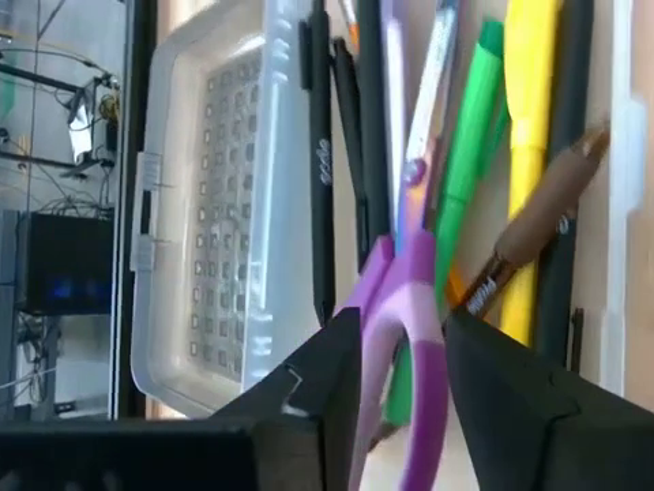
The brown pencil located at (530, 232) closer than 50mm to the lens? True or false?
False.
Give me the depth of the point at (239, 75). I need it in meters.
About 0.269m.
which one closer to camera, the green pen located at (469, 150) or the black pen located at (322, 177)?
The green pen.
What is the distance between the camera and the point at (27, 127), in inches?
About 145.5in.
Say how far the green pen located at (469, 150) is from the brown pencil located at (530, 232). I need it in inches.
About 1.4in.
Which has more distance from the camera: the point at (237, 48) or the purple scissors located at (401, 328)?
The point at (237, 48).
